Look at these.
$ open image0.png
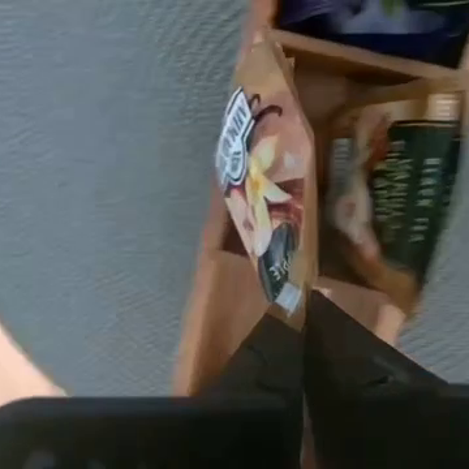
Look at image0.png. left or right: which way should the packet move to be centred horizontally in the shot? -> Left.
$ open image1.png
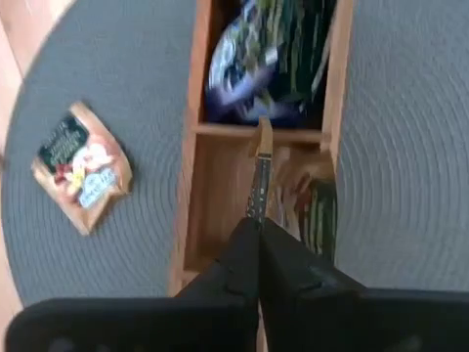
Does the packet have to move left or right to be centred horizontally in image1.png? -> Right.
